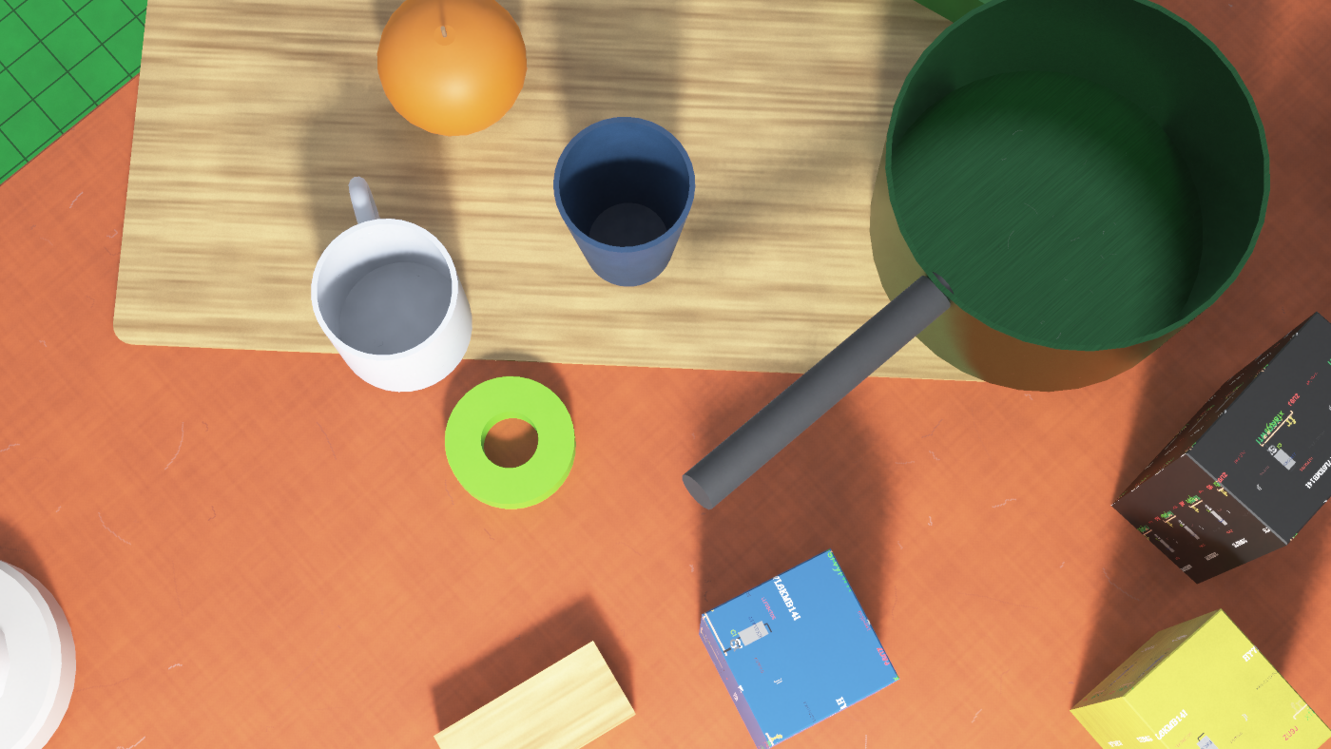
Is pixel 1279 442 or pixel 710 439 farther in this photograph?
pixel 710 439

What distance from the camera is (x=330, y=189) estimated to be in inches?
45.64

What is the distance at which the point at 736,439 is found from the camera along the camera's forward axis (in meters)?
0.987

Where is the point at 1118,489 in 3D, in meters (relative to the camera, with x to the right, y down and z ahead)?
(0.254, 0.065, 1.123)

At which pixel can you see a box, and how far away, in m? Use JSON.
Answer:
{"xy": [796, 650], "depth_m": 0.987}

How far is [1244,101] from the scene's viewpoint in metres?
1.053

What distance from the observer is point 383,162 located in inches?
45.78

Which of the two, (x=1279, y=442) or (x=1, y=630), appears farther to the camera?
(x=1, y=630)

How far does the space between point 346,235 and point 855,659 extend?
0.350 meters

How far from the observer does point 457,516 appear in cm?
112.1

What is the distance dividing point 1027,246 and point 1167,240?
0.080 m

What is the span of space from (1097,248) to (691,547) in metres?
0.289

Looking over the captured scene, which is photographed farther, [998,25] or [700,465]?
[998,25]

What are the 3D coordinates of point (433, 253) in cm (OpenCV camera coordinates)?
(-12.8, -6.7, 110.1)

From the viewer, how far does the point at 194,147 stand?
116.5 centimetres

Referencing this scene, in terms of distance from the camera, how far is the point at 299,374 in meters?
1.138

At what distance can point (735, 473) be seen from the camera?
98.1 cm

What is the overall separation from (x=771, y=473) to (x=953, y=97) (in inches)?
9.68
